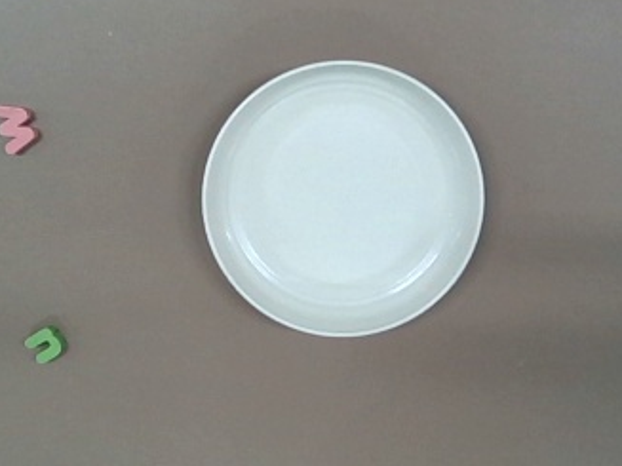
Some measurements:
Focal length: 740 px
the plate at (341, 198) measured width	8 inches
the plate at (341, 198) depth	21 inches
